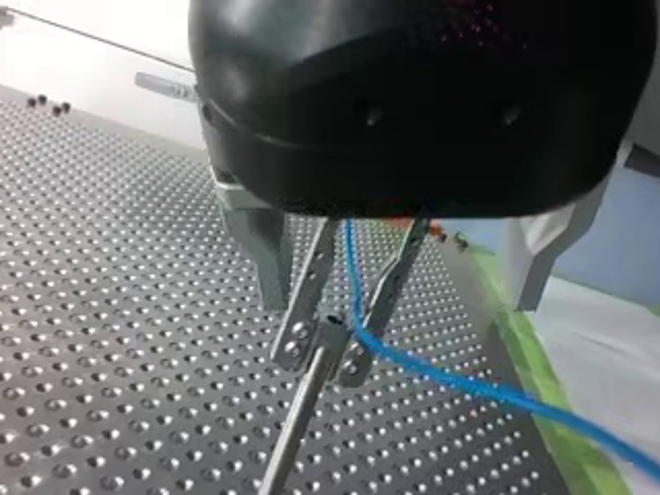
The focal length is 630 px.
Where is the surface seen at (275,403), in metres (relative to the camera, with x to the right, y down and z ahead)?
(-0.032, 0.090, 0.362)

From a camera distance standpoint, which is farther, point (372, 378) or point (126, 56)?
point (126, 56)

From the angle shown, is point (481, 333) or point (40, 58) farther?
point (40, 58)

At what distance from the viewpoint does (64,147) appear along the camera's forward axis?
66.0cm

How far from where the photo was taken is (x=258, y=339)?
16.72 inches

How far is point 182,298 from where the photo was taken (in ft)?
1.457

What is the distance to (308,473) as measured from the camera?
12.46 inches

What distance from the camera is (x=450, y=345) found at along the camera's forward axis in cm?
51.7

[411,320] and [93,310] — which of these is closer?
[93,310]

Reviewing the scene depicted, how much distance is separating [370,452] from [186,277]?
0.670 feet

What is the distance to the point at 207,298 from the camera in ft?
1.494

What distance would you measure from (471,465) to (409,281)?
276 millimetres

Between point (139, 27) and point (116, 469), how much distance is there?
1.101 meters

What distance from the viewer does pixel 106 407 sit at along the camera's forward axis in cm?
31.5

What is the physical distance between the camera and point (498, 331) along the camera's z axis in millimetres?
581

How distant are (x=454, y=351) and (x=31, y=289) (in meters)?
0.314

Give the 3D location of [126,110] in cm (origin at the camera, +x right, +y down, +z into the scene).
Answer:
(-39.1, -26.4, 123.5)

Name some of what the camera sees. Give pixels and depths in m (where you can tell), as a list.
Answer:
- thin post [293,432]: 0.212 m
- cable [444,376]
